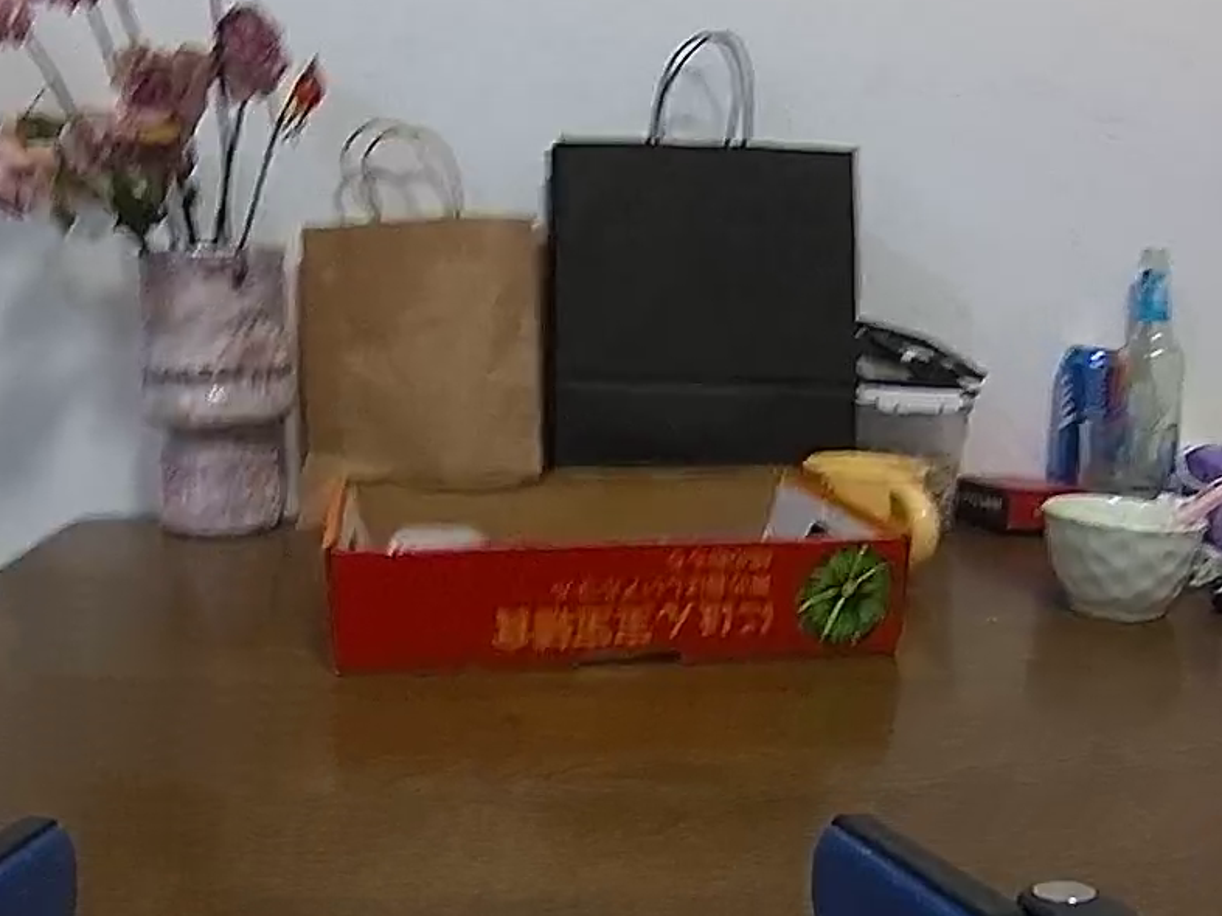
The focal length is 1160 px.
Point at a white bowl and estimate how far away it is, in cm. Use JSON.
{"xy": [1123, 558], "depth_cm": 66.7}
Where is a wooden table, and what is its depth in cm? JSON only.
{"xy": [533, 826], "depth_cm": 44.6}
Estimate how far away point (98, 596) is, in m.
0.784
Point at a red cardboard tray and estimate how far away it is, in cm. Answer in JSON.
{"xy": [618, 609], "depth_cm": 62.2}
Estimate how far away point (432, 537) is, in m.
0.763
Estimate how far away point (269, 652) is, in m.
0.659
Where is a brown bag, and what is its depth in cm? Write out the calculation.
Position in the image: (424, 353)
Endpoints: (300, 321), (539, 319)
Apparent size = sqrt((539 - 300)^2 + (321 - 319)^2) = 239 px
Real size: about 20.8 cm
Depth = focal length * real size / apparent size = 1160 * 20.8 / 239 = 101.0 cm
